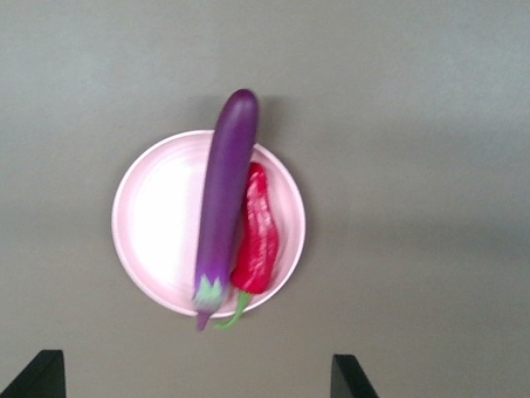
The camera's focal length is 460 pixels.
### For a two-finger grasp, how wide is the purple eggplant at (235,134)? (Unit: mm)
38

### Depth of the red chili pepper at (261,242) from the viewer? (Unit: mm)
448

### Which has more distance from the camera: the pink plate at (159,193) or the purple eggplant at (235,134)?
pink plate

